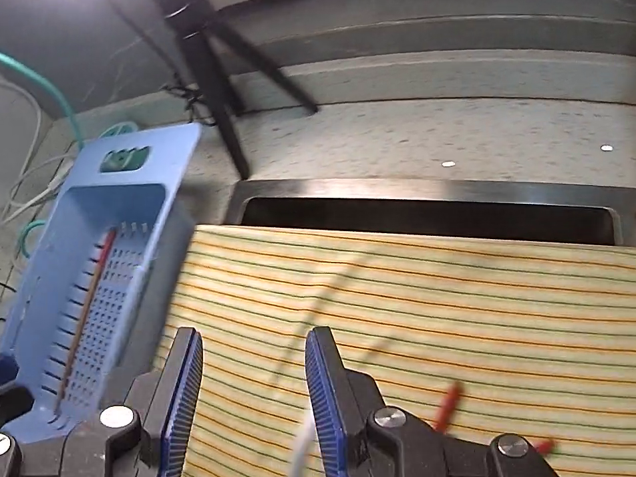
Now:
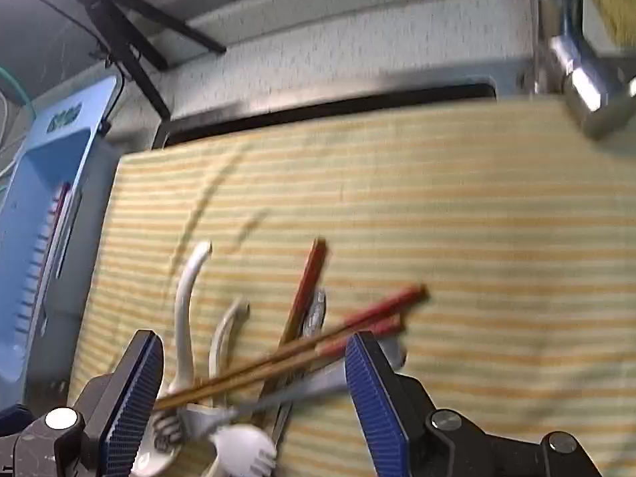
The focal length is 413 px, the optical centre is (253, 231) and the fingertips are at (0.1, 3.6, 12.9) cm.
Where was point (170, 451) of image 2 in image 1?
out of view
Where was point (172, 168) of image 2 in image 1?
[269, 256]
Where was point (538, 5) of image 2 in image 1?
out of view
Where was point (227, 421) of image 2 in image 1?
out of view
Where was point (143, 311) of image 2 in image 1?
[230, 421]
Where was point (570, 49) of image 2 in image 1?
out of view
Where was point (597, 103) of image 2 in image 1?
out of view
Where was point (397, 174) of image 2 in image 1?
[536, 321]
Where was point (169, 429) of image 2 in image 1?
out of view
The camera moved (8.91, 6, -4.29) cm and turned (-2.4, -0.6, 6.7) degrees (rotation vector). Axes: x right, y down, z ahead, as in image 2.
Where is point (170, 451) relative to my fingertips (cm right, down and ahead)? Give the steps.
Match in image 1: out of view, so can't triangulate
Estimated depth ≈ 24.2 cm
Right of the camera ≈ -5.5 cm
Down from the camera ≈ 14.6 cm
Offset = (right, down, depth) - fingertips = (-5.5, 14.6, 24.2) - (0.1, 3.6, 12.9) = (-5.6, 11.0, 11.3) cm
Would closing now pinch that exact spot? no
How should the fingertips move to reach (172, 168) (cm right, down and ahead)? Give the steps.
Match in image 1: (269, 256)
Lens distortion: small
With the camera's turn undone = (269, 256) rotated by (2.4, 0.6, -6.7) degrees = (275, 236)
Parallax in x = 275 - 172 = 103 px
Pixels from centre = 275 - 253 = 22 px
Depth = (focal length × move right - pixels from centre × move ahead) / parallax = (413 × 8.91 - 22 × (-4.29)) / 103 = (3679.83 - (-94.38)) / 103 = 3774.21 / 103 = 36.6 cm
Right of the camera ≈ -7.4 cm
Down from the camera ≈ -5.7 cm
Offset = (right, down, depth) - fingertips = (-7.4, -5.7, 36.6) - (0.1, 3.6, 12.9) = (-7.5, -9.3, 23.7) cm
Would closing now pinch that exact spot? no
